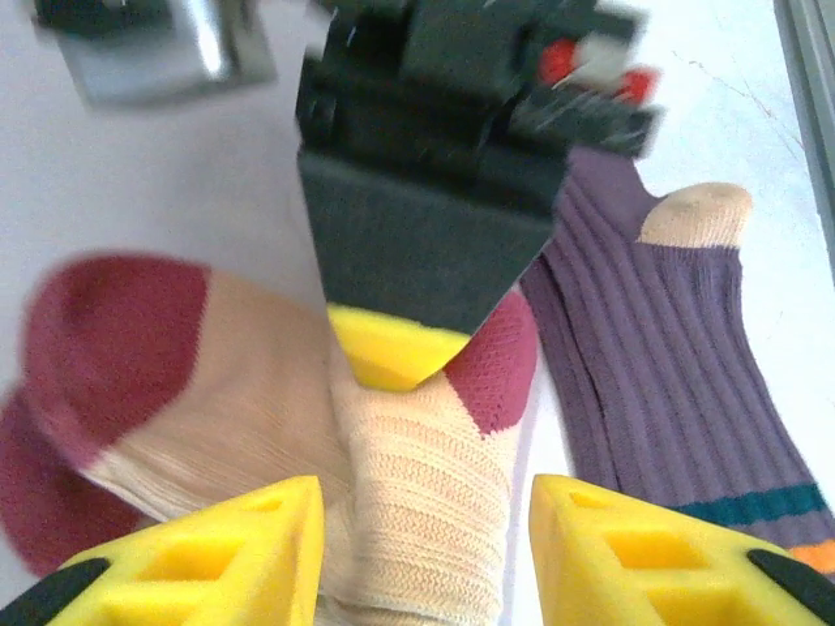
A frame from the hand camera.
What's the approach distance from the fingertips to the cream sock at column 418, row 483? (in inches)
1.0in.

